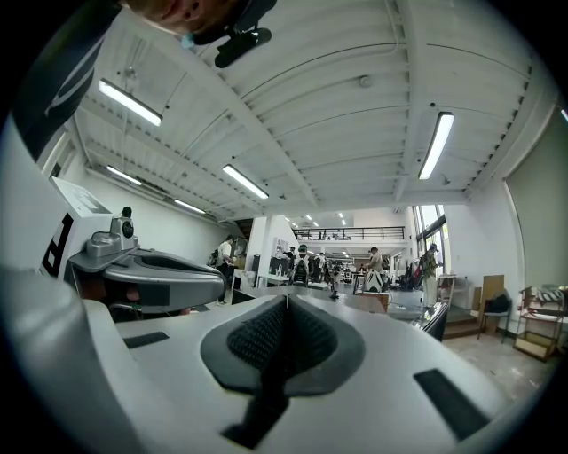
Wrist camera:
(1) Can you tell if point (319, 112) is closer to the camera than point (339, 240)?
Solution: yes
(2) Can you tell if point (346, 247) is closer to the camera than point (245, 193)?
Solution: no
(3) Can you tell if point (272, 133) is closer to the camera than point (173, 220)?
Solution: yes
(4) Checking: how far is point (311, 193) from my camera right now? Use m.
Solution: 3.37 m
